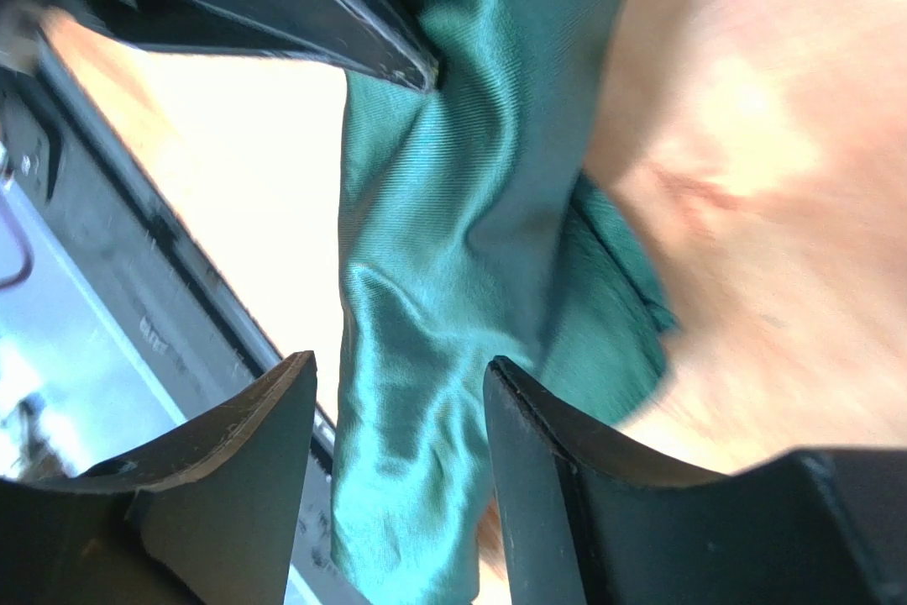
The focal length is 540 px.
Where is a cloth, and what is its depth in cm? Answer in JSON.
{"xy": [494, 265], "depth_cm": 15.0}
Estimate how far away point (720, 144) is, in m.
0.126
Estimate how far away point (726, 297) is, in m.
0.139
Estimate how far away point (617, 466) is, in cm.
7.0
